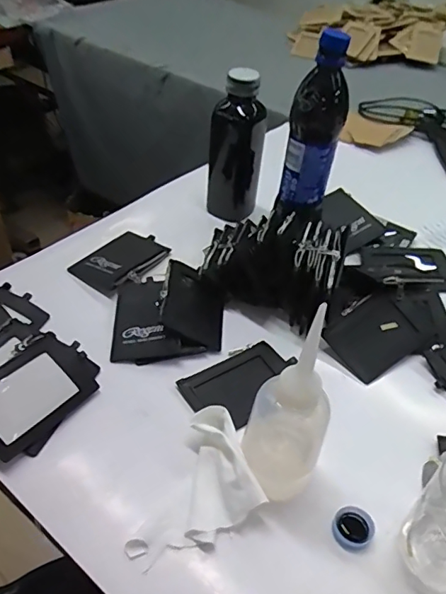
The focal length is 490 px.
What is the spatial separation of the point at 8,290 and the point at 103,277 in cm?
10.5

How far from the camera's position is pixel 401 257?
0.646m

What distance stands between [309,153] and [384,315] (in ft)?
0.666

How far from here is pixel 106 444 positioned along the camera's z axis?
425 mm

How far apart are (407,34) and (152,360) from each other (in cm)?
125.3

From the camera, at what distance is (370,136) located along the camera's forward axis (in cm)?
93.0

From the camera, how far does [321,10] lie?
1.430 meters

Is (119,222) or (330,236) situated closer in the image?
(330,236)

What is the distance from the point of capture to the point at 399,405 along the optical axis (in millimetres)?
486

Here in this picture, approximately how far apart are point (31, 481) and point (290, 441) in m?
0.216

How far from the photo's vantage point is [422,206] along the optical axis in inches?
30.03

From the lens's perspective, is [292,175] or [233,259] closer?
[233,259]

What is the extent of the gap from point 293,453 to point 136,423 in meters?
0.150

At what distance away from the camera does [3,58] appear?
1.378m

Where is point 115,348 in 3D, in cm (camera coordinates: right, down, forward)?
(-11.1, 5.4, 49.4)

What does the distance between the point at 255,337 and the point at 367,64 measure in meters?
1.039

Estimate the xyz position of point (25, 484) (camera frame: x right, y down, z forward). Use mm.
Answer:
(-164, 156, 386)

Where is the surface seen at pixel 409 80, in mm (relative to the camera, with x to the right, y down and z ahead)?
(439, -505, 1238)

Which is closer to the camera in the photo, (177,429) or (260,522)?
(260,522)

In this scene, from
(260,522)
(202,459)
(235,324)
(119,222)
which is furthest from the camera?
(119,222)

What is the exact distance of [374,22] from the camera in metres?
1.369

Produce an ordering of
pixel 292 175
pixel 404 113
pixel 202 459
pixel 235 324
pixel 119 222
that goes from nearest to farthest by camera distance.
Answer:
pixel 202 459 < pixel 235 324 < pixel 292 175 < pixel 119 222 < pixel 404 113

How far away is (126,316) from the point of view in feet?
1.733
